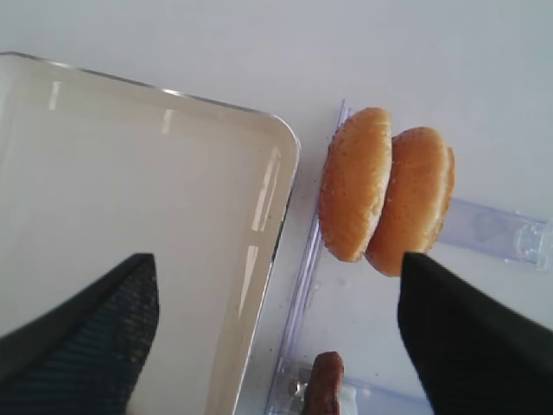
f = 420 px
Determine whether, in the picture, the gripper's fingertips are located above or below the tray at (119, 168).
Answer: below
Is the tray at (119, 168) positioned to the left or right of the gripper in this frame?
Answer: left
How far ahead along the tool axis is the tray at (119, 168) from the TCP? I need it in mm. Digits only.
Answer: 210
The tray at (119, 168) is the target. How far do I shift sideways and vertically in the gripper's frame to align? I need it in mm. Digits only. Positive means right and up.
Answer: [-122, -35]
